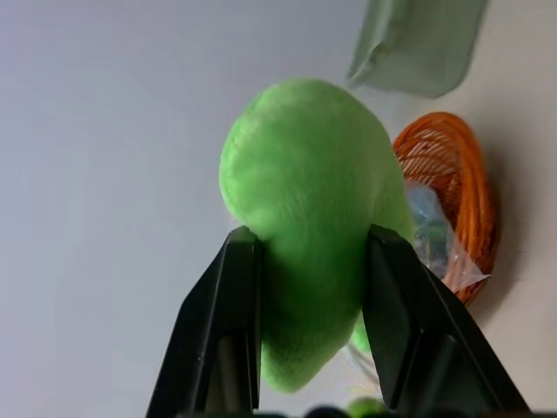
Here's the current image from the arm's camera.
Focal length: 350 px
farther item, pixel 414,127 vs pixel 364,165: pixel 414,127
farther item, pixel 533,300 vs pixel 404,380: pixel 533,300
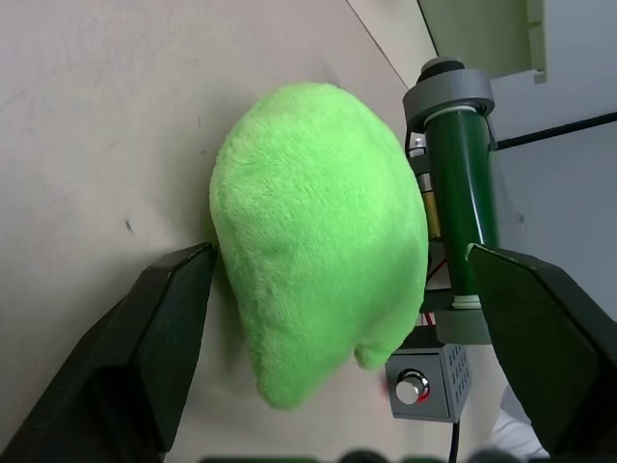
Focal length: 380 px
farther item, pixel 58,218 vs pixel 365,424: pixel 365,424
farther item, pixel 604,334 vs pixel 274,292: pixel 274,292
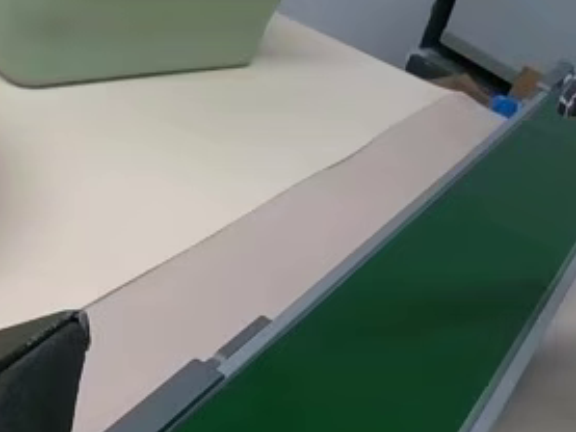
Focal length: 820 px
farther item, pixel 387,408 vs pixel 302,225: pixel 302,225
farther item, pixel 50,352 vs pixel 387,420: pixel 387,420
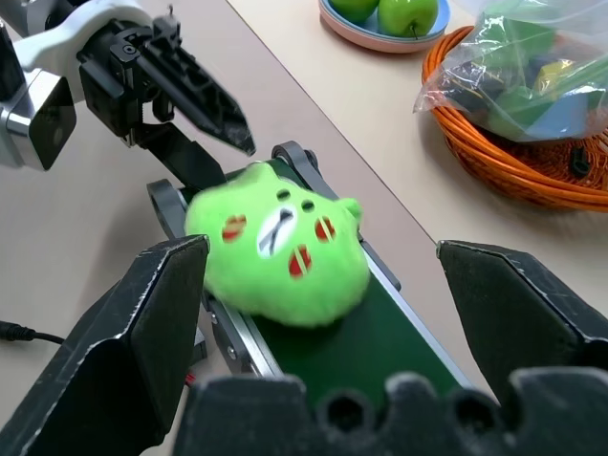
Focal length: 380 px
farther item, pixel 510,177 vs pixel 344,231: pixel 510,177
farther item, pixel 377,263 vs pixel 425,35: pixel 425,35
